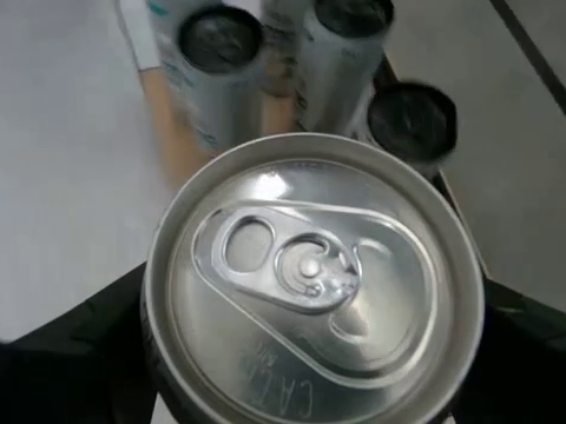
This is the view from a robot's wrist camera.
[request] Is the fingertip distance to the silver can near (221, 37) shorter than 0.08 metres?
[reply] no
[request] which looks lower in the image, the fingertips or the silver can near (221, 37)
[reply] the fingertips
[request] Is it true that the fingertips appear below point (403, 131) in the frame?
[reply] yes
